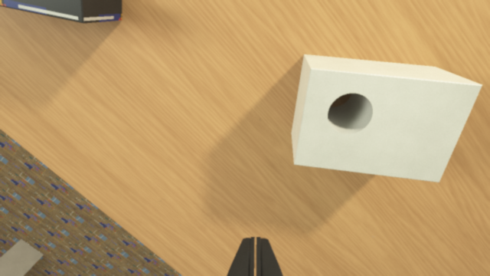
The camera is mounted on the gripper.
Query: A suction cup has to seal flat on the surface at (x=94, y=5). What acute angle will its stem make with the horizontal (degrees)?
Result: 0 degrees
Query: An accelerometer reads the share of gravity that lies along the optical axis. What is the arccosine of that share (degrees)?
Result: 26 degrees
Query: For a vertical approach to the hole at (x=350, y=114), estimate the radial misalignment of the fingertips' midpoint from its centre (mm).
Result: 67 mm
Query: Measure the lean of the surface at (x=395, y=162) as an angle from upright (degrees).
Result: 90 degrees
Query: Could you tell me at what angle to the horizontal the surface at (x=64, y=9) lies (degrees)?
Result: 0 degrees
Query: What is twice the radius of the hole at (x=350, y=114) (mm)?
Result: 29 mm
